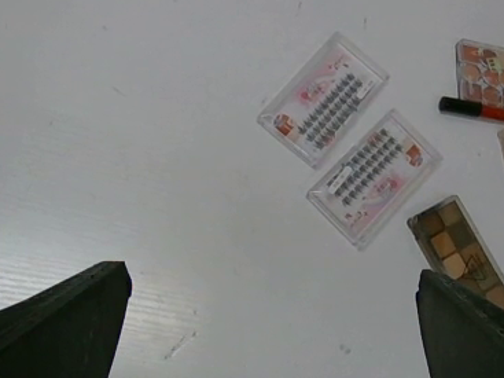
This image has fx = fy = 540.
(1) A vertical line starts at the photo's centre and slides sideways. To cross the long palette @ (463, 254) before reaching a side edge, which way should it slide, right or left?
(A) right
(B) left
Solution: (A)
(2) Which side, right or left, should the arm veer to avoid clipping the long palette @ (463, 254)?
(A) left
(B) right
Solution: (A)
